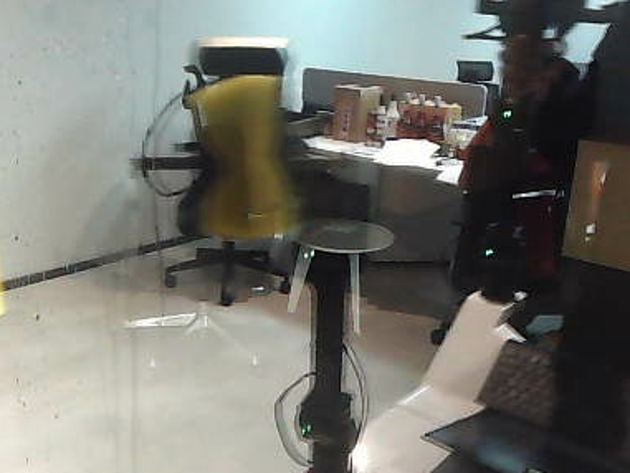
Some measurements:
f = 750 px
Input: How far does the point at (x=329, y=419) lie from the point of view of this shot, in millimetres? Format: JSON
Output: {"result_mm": 1092}
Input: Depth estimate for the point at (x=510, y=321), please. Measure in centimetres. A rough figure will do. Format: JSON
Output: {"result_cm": 144}
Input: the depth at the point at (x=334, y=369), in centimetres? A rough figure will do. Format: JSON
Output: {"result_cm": 109}
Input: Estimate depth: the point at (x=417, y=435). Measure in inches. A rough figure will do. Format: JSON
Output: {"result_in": 50}
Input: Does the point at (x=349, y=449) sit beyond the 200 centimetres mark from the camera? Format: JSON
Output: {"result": false}
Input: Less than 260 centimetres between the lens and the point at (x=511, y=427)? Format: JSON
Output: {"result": true}
